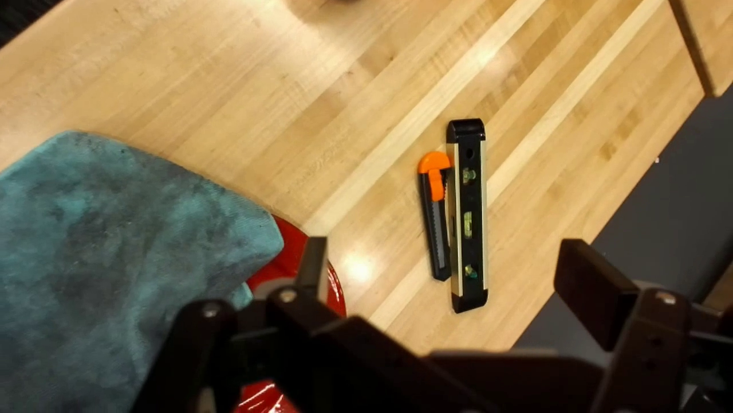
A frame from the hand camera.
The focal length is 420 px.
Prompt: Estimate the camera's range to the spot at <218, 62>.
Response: 14.4 inches

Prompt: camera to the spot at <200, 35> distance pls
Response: 14.0 inches

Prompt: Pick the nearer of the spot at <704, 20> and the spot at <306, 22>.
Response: The spot at <306, 22>

